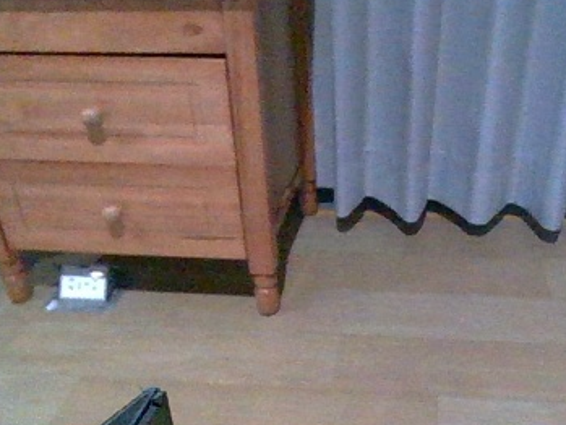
- Estimate the distance between the camera and the spot at pixel (x=320, y=367). (in m) Number only.
= 0.924
- Check whether the distance from the camera to the spot at pixel (x=446, y=200) exceeds 2 m.
= no
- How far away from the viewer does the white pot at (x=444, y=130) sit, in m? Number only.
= not in the image
- Does the photo show a wooden floor?
= yes
